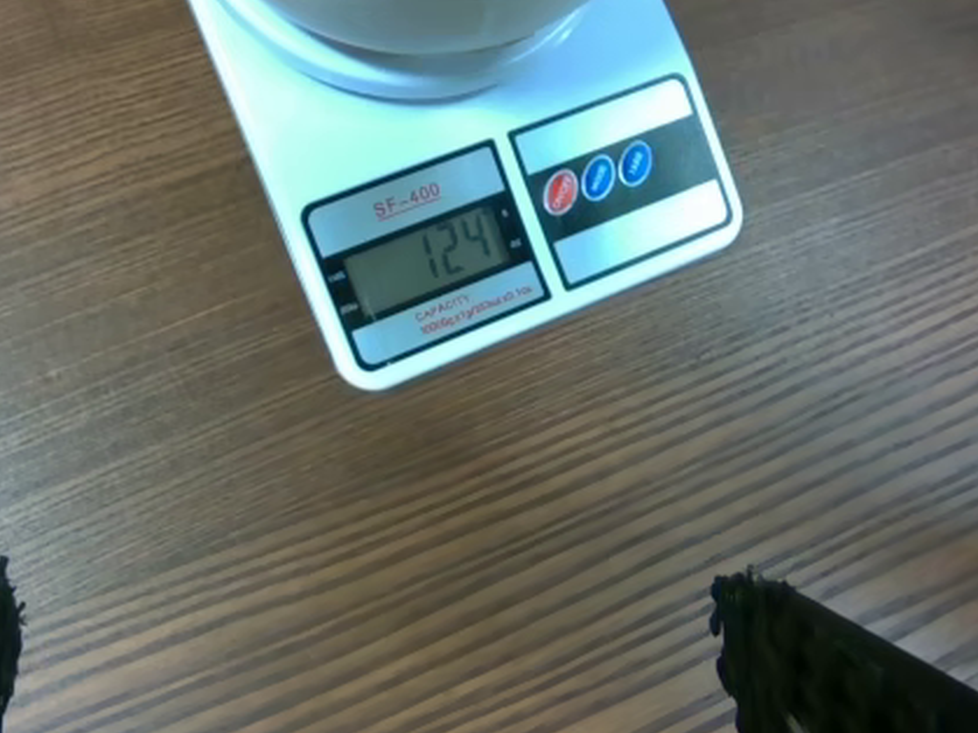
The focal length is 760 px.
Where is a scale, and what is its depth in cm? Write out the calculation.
Pixel: (496, 180)
Endpoints: (256, 164), (664, 2)
Apparent size = √((664 - 256)² + (164 - 2)²) = 439 px
Real size ≈ 15.1 cm
Distance = focal length × real size / apparent size = 760 × 15.1 / 439 = 26.1 cm
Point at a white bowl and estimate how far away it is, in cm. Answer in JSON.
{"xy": [376, 12], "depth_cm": 17.6}
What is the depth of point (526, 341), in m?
0.263
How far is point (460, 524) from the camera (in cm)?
25.3
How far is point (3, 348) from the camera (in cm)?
23.9
